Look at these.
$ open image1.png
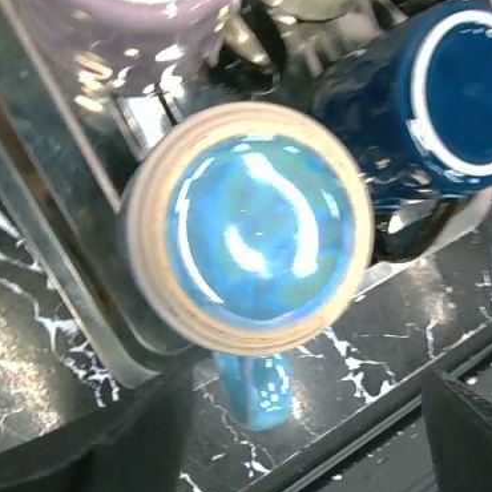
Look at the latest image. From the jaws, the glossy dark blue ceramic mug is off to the right as seen in the photo.
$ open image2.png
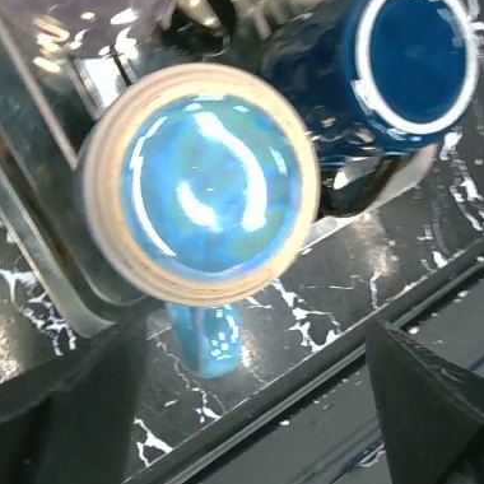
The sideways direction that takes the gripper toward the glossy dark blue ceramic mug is right.
